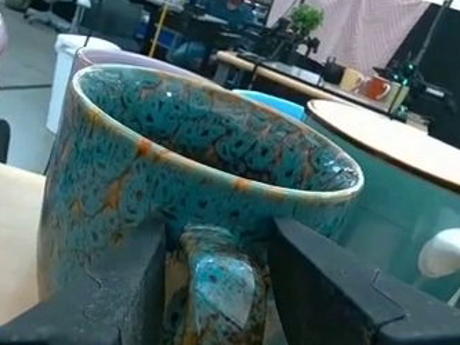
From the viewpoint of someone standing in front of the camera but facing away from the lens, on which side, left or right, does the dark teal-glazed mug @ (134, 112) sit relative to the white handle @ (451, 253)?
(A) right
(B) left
(B) left
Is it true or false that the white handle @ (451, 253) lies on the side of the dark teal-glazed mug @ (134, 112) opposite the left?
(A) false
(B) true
(B) true
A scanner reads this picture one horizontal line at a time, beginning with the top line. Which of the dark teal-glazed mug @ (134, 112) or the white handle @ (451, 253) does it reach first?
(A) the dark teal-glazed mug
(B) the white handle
(A) the dark teal-glazed mug
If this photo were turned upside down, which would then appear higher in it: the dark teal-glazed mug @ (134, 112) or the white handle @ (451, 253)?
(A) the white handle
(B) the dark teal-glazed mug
(A) the white handle
